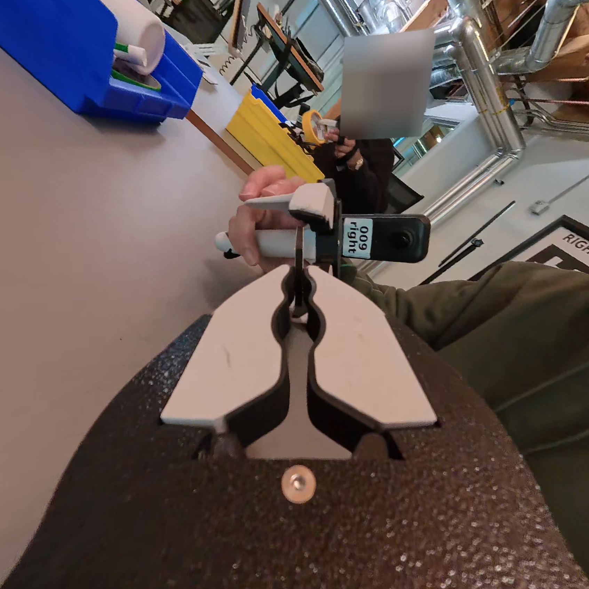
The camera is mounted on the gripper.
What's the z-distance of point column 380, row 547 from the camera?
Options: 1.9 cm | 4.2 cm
4.2 cm
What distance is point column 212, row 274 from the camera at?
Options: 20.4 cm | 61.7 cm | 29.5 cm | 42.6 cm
29.5 cm
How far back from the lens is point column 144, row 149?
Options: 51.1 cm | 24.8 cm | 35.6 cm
35.6 cm
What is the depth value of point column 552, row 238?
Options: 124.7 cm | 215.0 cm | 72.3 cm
72.3 cm
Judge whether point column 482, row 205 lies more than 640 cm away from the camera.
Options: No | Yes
No
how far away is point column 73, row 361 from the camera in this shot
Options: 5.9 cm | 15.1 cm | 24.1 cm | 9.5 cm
15.1 cm
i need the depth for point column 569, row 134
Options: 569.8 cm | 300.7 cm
300.7 cm
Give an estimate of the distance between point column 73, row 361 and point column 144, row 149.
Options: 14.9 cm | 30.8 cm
30.8 cm
